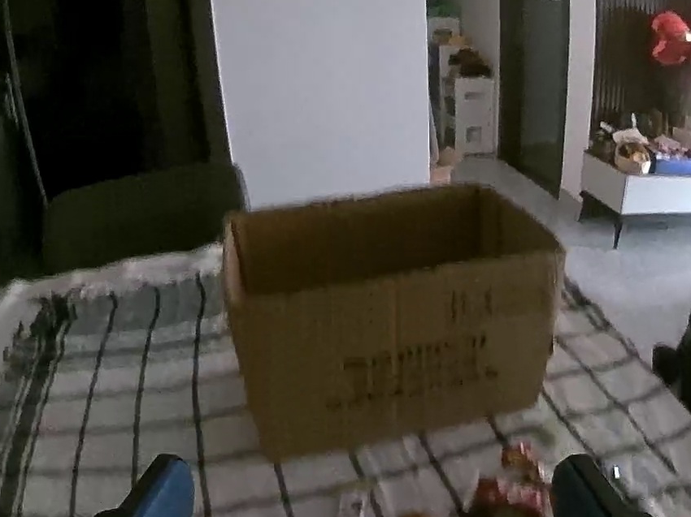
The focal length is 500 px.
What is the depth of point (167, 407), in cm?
44.0
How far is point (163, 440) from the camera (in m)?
0.41
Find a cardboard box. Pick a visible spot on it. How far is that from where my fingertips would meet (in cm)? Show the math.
Where the fingertips would meet: at (371, 455), depth ≈ 13.1 cm
Cardboard box: at (384, 316), depth ≈ 32.2 cm
Ahead = object depth - fingertip depth = 32.2 - 13.1 = 19.1 cm
Right of the fingertips ≈ 0.8 cm
Down from the fingertips ≈ -4.0 cm
Total distance = √(ahead² + right² + down²) = √(19.1² + 0.8² + (-4.0)²) = 19.5 cm
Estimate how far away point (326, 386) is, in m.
0.34
